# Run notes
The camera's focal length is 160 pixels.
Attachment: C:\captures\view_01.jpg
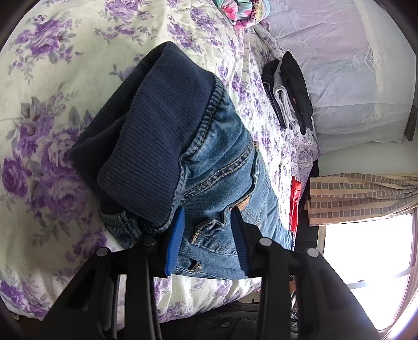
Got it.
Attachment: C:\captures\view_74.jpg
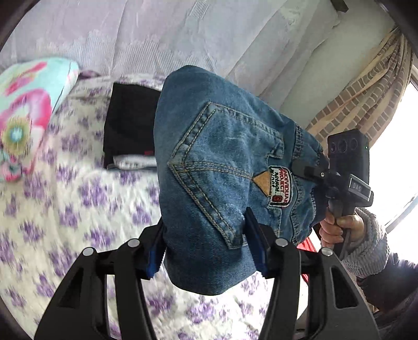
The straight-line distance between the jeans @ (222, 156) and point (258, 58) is 679 mm.
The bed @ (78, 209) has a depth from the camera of 238 mm.
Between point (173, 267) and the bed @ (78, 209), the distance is 278 mm.
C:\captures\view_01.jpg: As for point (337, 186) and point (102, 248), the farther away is point (337, 186).
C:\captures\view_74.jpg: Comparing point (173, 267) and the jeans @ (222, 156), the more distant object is the jeans @ (222, 156).
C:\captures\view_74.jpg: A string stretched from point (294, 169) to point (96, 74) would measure 663 mm.
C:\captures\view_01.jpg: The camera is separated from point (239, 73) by 280 mm.
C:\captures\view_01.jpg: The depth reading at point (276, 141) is 476 mm.
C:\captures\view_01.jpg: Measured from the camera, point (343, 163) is 874 mm away.
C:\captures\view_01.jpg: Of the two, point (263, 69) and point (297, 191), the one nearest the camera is point (263, 69).
